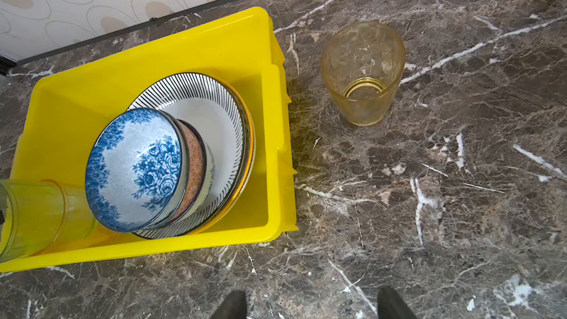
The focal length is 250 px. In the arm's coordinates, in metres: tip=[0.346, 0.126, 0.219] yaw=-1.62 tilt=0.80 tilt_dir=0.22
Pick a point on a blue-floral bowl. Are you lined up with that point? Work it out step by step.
Blue-floral bowl: at (136, 166)
Spot straight below the gripper: (358, 260)
Offset right in the picture ~ -0.242 m
Offset up in the picture ~ 0.100 m
Picture right, in the arm's axes = (cos(yaw), sin(yaw)) = (cos(-1.62), sin(-1.62)) = (-0.049, -0.999)
Picture up, in the arm's axes = (-sin(yaw), cos(yaw)) = (0.999, -0.049)
Move = offset right * picture right + offset up * picture up = -0.242 * (-0.049, -0.999) + 0.100 * (0.999, -0.049) = (0.112, 0.237) m
Target = tip + move = (0.346, 0.126) + (0.112, 0.237) = (0.458, 0.363) m
Length of the move = sqrt(0.112**2 + 0.237**2) = 0.262 m
Lined up (within 0.02 m)? 0.262 >= 0.02, so no
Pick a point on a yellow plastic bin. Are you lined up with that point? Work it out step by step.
Yellow plastic bin: at (230, 49)
Spot straight below the gripper: (358, 260)
Offset right in the picture ~ -0.144 m
Offset up in the picture ~ 0.245 m
Picture right, in the arm's axes = (cos(yaw), sin(yaw)) = (cos(-1.62), sin(-1.62)) = (-0.049, -0.999)
Picture up, in the arm's axes = (-sin(yaw), cos(yaw)) = (0.999, -0.049)
Move = offset right * picture right + offset up * picture up = -0.144 * (-0.049, -0.999) + 0.245 * (0.999, -0.049) = (0.252, 0.132) m
Target = tip + move = (0.346, 0.126) + (0.252, 0.132) = (0.598, 0.258) m
Length of the move = sqrt(0.252**2 + 0.132**2) = 0.284 m
Lined up (within 0.02 m)? 0.284 >= 0.02, so no
